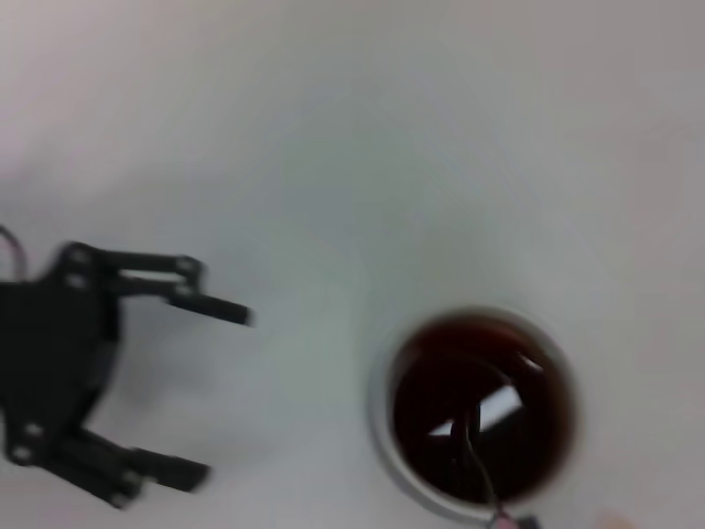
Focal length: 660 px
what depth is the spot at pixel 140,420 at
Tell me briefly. The spot at pixel 140,420 sits about 34.2 cm away.
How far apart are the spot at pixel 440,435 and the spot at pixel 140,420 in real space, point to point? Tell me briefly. 15.2 cm
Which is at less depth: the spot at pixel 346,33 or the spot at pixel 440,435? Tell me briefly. The spot at pixel 440,435 is the nearer one.
